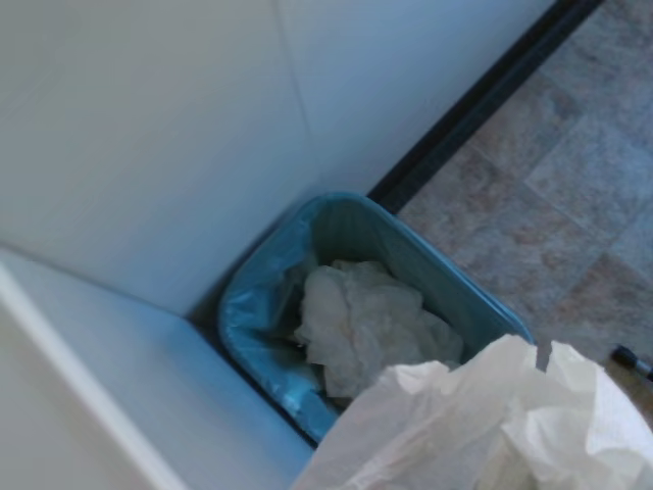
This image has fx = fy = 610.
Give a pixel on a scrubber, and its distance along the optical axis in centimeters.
I can't tell, because I don't see any scrubber.
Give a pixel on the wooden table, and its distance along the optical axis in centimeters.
I can't find the wooden table in this picture.
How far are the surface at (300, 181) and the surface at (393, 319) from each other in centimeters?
27.7 centimetres
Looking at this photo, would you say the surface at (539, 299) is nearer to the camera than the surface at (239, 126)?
no
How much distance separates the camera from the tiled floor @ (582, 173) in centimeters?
115.1 centimetres
